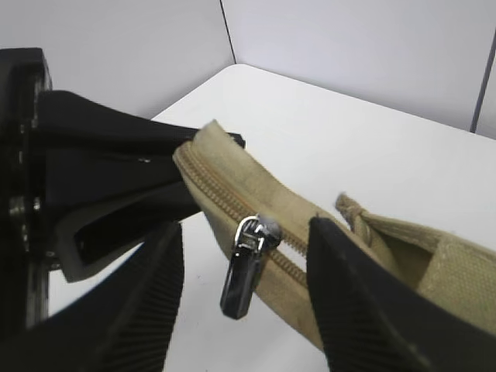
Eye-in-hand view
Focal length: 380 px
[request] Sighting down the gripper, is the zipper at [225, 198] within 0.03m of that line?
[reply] Yes
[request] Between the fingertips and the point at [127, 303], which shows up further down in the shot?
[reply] The point at [127, 303]
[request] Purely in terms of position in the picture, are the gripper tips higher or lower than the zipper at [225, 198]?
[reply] Lower
